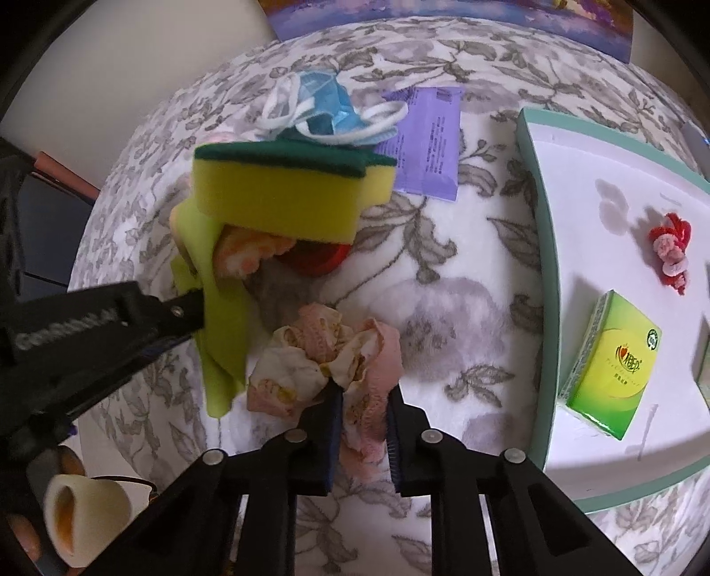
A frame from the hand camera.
The tray located at 550,248 appears at a camera distance of 0.105 m.
The spot at pixel 328,367 appears at a camera distance of 0.112 m.
The distance between the lens and the face mask located at 323,110 is 0.110 m.
Checking the sponge located at 289,195 against the spot at pixel 538,242, the one with less depth is the sponge located at 289,195.
The 3D distance between the tray located at 550,248 and the face mask located at 323,110 comes to 0.131 m.
The spot at pixel 286,96 has a depth from the camera of 0.104 m.
